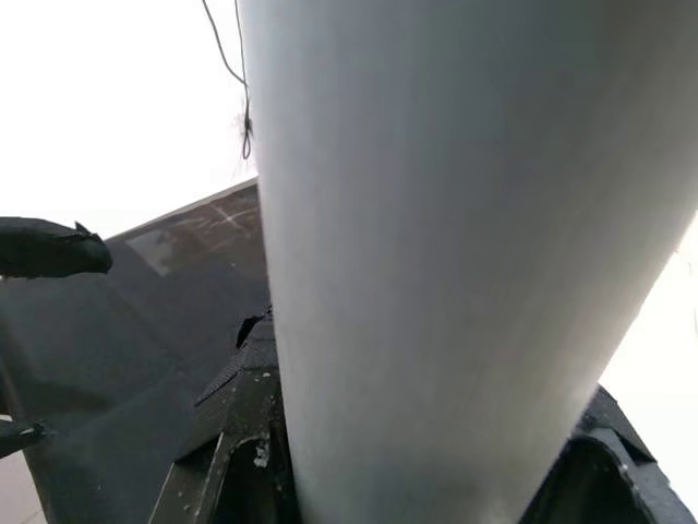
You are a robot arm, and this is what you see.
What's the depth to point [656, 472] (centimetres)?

6.2 centimetres

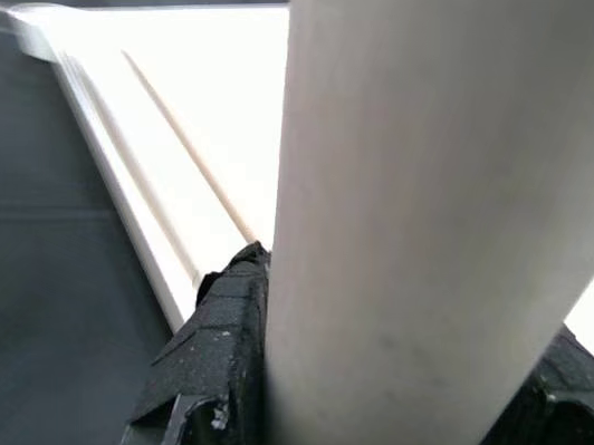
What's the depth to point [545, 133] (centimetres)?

4.4 centimetres

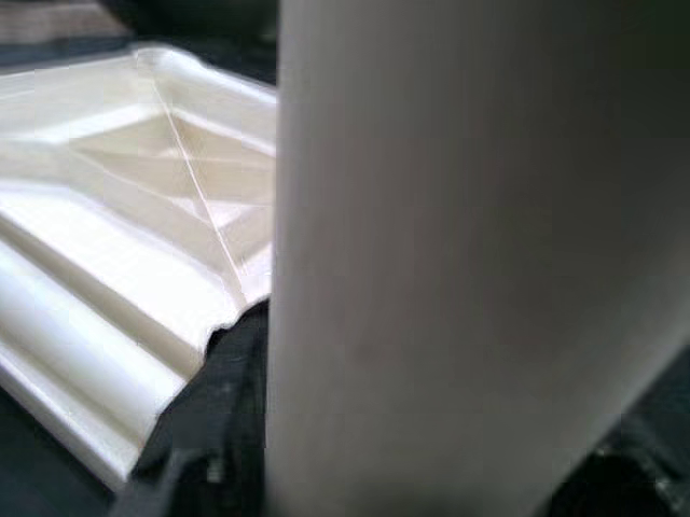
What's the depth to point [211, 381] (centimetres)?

6.4 centimetres

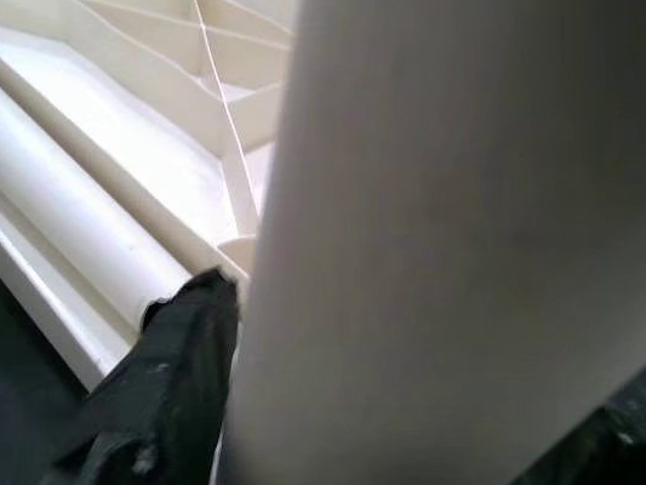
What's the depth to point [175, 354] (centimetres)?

6.8 centimetres

